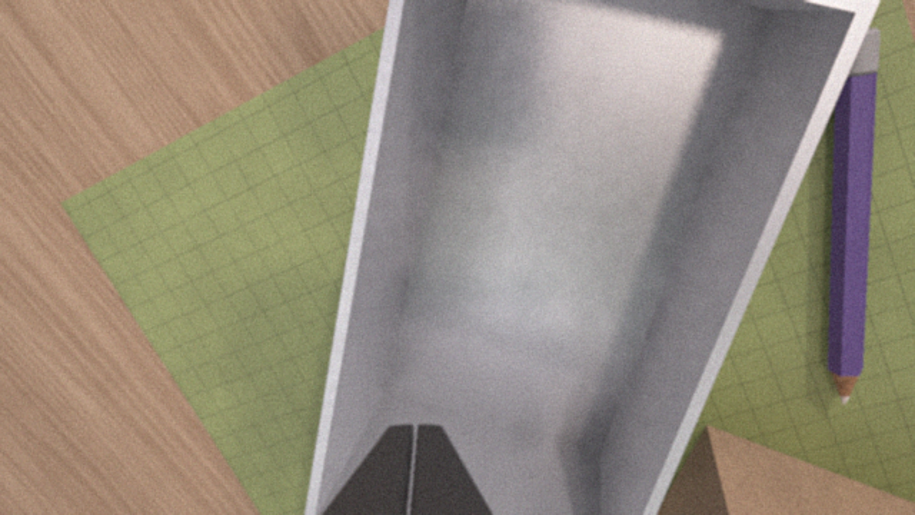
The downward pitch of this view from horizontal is 66°.
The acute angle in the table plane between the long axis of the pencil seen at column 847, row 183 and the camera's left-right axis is 81°.
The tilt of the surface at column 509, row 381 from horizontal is 0°.
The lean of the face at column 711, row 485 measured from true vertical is 0°.
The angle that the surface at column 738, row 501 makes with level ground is 90°.
